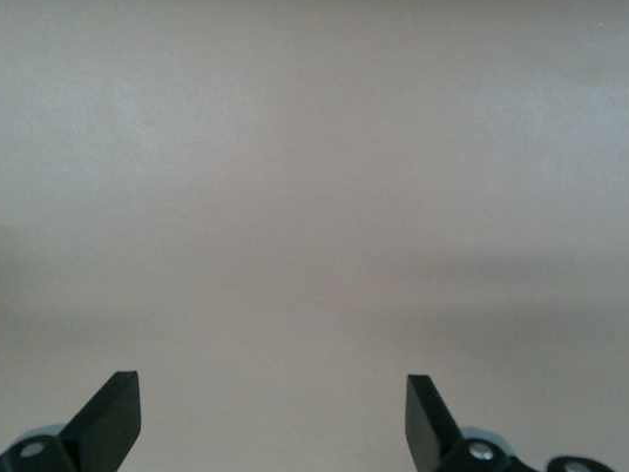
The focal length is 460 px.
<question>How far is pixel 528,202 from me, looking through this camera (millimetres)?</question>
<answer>Somewhere near 553 millimetres.</answer>
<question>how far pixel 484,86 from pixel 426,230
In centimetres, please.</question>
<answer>Roughly 18.5 centimetres.</answer>
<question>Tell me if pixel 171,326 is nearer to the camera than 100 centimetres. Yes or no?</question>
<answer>yes</answer>
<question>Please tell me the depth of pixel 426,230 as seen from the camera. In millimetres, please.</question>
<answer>Around 559 millimetres.</answer>
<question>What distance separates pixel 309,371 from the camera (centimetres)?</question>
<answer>Close to 58.5 centimetres.</answer>
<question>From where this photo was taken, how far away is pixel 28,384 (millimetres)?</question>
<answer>Roughly 590 millimetres.</answer>
